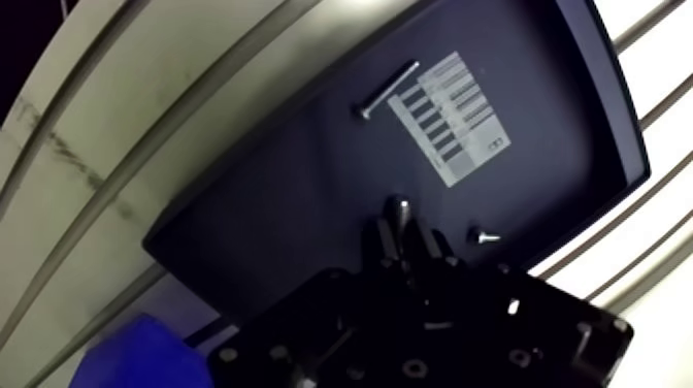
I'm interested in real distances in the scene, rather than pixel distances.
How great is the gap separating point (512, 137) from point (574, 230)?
55 mm

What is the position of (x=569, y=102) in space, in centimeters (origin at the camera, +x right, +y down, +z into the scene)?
(11.0, -4.4, 15.5)

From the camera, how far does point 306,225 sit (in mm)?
181

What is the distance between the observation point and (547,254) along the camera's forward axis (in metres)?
0.168

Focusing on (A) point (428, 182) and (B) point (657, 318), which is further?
(B) point (657, 318)

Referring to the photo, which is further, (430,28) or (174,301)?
(174,301)

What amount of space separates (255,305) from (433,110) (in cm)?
12.9

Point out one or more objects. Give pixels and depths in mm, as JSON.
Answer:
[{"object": "white label", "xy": [451, 117], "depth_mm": 159}, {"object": "long thin screw", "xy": [388, 91], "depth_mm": 150}, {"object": "dark tray", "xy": [290, 175], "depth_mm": 169}, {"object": "short screw", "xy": [484, 236], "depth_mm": 182}]

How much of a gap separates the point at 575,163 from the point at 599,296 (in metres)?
0.125

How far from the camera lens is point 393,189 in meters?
0.174

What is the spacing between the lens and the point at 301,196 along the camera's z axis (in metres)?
0.174

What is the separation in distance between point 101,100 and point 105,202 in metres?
0.056

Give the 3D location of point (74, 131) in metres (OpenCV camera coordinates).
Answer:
(-0.126, -0.033, 0.163)

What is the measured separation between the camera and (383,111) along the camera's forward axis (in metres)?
0.157

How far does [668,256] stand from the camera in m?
0.212

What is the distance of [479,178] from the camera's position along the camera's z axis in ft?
0.564

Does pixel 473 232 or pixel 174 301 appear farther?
pixel 174 301

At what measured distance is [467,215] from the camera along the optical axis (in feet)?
0.593
